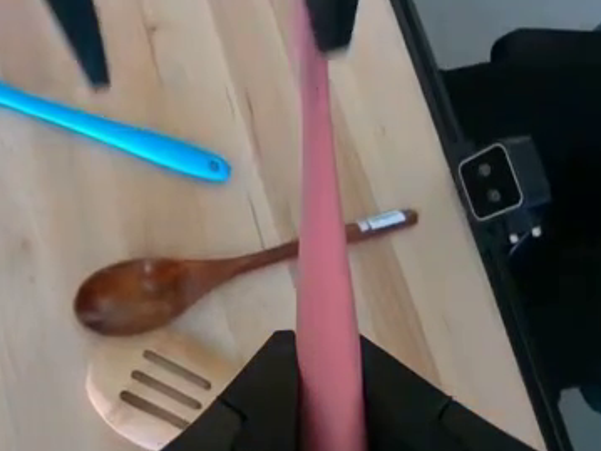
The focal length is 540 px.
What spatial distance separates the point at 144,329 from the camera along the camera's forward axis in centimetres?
28.3

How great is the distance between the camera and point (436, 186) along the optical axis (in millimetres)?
389

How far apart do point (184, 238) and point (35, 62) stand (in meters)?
0.134

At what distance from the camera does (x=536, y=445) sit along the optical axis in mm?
363

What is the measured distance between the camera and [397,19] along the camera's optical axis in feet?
1.370

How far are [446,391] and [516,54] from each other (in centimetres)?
58.5

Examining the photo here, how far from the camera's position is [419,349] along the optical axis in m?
0.350

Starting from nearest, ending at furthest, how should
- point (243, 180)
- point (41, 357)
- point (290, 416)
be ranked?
point (290, 416)
point (41, 357)
point (243, 180)

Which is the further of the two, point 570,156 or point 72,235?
point 570,156

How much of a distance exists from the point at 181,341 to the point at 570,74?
26.89 inches

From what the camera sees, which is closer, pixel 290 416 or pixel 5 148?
pixel 290 416

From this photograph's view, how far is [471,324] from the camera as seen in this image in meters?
0.369

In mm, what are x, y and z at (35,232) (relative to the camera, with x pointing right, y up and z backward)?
(-144, -4, -287)

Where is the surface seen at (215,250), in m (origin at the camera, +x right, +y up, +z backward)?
(-0.051, -0.015, -0.320)

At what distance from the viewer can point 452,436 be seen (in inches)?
2.53

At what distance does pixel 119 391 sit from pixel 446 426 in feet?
0.815

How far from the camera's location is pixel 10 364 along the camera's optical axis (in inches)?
10.46

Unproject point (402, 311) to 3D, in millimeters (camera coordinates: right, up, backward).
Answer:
(66, -56, -353)

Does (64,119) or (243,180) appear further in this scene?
(243,180)

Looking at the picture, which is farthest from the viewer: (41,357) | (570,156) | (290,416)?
(570,156)

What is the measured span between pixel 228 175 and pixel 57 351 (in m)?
0.141

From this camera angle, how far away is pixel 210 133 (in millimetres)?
339

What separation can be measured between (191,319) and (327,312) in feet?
0.753
